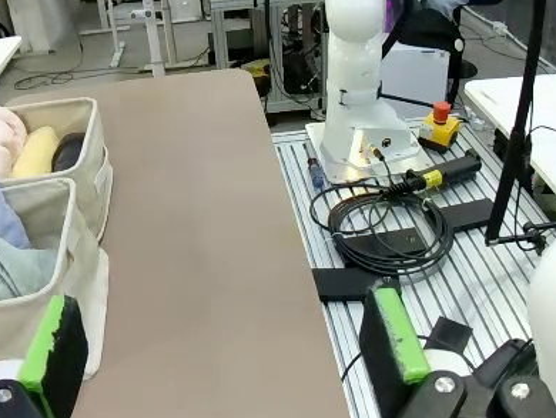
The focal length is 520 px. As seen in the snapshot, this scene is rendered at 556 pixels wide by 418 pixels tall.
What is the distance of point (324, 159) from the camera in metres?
1.105

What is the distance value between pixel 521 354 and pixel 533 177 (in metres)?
0.498

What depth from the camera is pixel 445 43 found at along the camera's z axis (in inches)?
90.30

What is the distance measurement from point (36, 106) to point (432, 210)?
0.737 meters

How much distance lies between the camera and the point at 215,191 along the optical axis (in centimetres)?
80.8

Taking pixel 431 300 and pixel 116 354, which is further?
pixel 431 300

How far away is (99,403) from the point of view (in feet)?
1.692

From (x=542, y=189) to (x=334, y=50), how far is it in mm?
547

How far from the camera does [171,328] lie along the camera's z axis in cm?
60.0

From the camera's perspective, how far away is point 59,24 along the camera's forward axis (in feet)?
13.821

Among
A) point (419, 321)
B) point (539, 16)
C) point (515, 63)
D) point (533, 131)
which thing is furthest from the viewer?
point (515, 63)

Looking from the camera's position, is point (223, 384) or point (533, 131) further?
point (533, 131)

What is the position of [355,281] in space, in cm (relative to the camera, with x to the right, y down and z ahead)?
(12.8, 11.9, 83.6)

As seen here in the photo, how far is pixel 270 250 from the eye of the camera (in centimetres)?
70.6

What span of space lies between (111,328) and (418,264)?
50.9 centimetres

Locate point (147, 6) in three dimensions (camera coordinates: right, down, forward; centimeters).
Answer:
(-64.4, -101.9, 240.0)

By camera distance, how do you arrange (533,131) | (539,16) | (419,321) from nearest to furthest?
(539,16)
(419,321)
(533,131)

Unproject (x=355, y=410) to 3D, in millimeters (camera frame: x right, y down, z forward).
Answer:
(108, 267, 651)

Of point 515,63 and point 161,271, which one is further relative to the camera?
point 515,63

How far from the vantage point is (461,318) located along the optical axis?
78.0cm

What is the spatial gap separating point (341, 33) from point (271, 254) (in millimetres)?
470

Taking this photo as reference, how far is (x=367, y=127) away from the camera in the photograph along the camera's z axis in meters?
1.044

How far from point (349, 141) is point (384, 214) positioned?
0.179m
